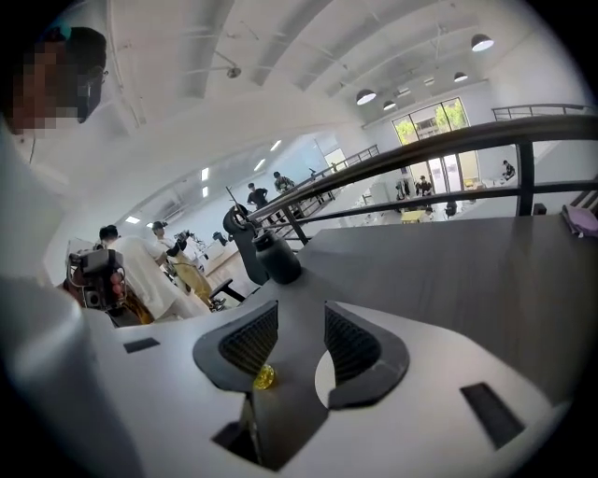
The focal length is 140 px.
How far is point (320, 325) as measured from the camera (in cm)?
30.8

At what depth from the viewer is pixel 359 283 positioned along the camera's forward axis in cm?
34.9

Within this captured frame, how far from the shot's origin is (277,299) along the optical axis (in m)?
0.476

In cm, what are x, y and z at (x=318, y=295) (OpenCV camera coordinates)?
(5.2, 16.5, 39.6)

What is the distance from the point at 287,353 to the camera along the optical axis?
0.282 metres

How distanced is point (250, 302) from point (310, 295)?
0.924 ft

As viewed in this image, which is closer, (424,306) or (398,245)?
(424,306)

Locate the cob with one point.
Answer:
(263, 378)

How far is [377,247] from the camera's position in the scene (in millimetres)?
416

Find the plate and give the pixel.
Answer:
(323, 380)

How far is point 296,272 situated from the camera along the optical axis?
528 millimetres

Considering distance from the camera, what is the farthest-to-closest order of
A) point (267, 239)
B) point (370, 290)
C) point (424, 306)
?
1. point (267, 239)
2. point (370, 290)
3. point (424, 306)

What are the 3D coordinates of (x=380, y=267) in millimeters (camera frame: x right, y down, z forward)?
(217, 76, 348)

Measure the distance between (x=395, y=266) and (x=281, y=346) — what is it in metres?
0.356

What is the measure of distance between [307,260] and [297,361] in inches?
15.09

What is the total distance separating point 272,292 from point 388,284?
1.328 ft

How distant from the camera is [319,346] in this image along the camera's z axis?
10.32 inches

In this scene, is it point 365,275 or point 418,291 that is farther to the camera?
point 365,275

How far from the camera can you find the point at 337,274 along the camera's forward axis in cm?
42.5
